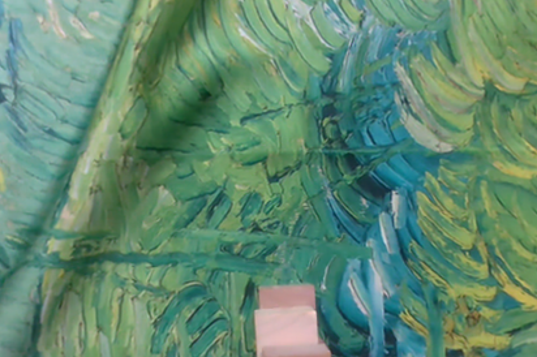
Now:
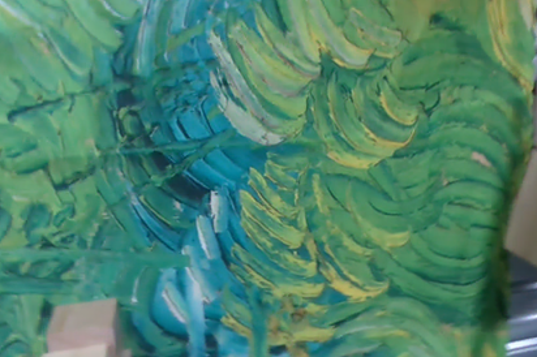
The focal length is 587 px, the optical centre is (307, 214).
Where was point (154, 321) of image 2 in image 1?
[339, 310]
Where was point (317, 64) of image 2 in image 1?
[481, 88]
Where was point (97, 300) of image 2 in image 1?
[292, 284]
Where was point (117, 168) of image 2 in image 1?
[318, 165]
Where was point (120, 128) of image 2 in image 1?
[323, 133]
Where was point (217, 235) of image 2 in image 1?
[396, 231]
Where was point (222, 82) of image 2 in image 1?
[403, 100]
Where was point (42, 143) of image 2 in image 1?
[264, 141]
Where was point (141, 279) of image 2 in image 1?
[330, 267]
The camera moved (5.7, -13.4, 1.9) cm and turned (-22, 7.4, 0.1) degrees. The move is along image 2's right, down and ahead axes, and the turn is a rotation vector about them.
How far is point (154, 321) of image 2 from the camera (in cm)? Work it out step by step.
Match in image 1: (339, 310)
Lens distortion: small
Corrected for the turn = (339, 310) rotated by (22, -7.4, -0.1) degrees = (262, 81)
Parallax in y = 81 - 321 = -240 px
Pixels from centre = 81 - 214 = -133 px
Depth = (focal length * move down - pixels from centre * move ahead) / parallax = (587 * (-13.4) - (-133) * 1.9) / (-240) = (-7865.8 - (-252.7)) / (-240) = -7613.1 / (-240) = 31.7 cm
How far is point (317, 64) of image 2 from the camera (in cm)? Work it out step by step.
Match in image 1: (481, 88)
Lens distortion: small
Corrected for the turn = (481, 88) rotated by (22, -7.4, -0.1) degrees = (423, -175)
Parallax in y = -175 - 64 = -239 px
Pixels from centre = -175 - 214 = -389 px
Depth = (focal length * move down - pixels from centre * move ahead) / parallax = (587 * (-13.4) - (-389) * 1.9) / (-239) = (-7865.8 - (-739.1)) / (-239) = -7126.7 / (-239) = 29.8 cm
